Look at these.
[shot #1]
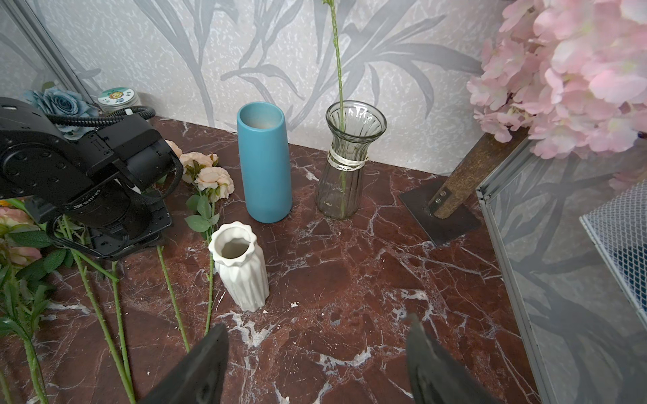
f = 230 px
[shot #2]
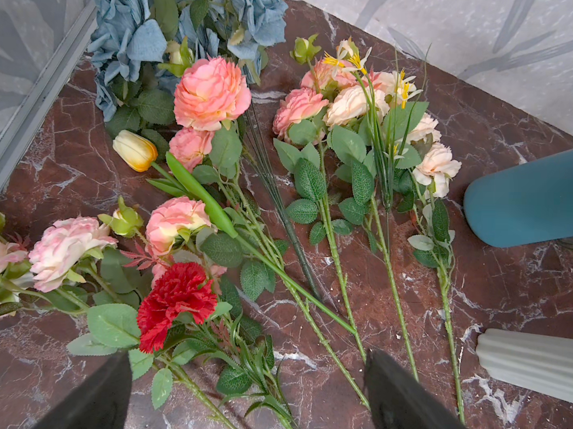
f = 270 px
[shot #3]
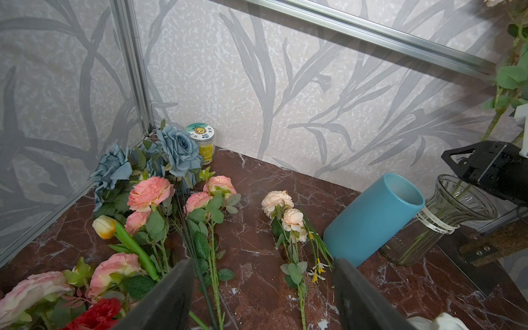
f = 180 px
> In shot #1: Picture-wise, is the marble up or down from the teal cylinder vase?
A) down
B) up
A)
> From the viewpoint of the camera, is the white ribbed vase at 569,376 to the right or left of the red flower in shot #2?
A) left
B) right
B)
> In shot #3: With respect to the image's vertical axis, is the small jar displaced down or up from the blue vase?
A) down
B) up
B)
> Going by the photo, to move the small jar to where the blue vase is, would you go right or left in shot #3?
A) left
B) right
B)
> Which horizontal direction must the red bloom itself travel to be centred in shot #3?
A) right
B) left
A)
